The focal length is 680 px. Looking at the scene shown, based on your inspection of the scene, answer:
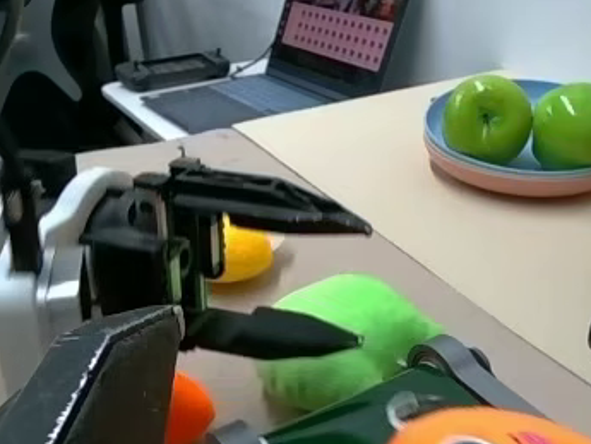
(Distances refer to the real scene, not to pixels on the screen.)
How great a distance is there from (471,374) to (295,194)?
10.6cm

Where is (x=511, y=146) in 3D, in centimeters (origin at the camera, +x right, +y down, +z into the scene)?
(18.0, -6.3, 56.4)

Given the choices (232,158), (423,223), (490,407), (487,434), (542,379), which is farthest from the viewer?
(232,158)

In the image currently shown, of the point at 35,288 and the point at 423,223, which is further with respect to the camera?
the point at 423,223

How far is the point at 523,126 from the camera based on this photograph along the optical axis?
0.563m

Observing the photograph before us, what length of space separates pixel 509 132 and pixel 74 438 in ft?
1.782

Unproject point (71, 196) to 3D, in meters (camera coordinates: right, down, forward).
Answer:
(-0.082, -0.009, 0.257)

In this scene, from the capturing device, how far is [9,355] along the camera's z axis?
0.734 feet

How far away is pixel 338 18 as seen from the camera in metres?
1.166

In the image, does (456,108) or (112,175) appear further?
(456,108)

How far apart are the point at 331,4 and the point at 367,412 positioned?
1.028m

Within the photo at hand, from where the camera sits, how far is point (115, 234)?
0.239 metres

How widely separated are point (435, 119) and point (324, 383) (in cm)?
39.5

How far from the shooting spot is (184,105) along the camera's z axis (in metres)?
1.159

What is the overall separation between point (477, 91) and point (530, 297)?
8.34 inches

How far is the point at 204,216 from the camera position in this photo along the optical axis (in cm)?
27.8

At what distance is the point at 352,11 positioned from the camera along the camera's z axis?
1131 mm

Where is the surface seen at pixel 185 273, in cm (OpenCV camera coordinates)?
(-4.2, 2.0, 26.6)

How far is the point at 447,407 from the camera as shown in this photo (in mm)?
262

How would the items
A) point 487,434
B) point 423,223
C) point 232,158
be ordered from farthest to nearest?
point 232,158, point 423,223, point 487,434

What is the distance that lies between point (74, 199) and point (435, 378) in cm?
16.1

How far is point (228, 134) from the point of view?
0.730 m

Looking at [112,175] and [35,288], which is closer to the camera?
[35,288]
